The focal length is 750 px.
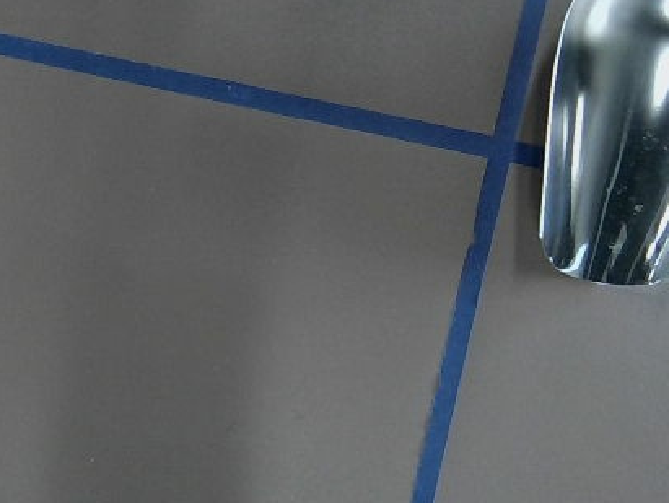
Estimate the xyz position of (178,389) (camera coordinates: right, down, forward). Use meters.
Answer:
(-0.072, 0.064, 0.342)

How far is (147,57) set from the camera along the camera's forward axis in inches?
13.38

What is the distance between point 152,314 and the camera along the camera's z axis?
1.120 ft

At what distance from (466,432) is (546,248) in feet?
0.30

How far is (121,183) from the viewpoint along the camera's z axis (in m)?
0.34

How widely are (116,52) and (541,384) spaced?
24.6cm

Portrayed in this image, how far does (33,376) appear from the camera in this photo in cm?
34.0

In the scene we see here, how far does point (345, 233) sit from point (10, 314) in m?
0.16

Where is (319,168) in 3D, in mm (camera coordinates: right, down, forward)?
(-7, -38, 343)

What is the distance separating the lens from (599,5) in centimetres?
31.9

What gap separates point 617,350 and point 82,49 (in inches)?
11.00

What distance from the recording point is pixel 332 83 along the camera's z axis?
34.3cm

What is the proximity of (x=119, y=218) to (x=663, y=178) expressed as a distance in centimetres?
23.7

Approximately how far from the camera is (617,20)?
1.043ft

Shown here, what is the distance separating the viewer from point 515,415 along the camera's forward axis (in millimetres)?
348

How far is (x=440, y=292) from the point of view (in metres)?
0.35

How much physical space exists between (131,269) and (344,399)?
11.5 centimetres

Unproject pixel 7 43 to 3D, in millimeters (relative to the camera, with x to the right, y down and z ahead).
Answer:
(-151, -96, 337)
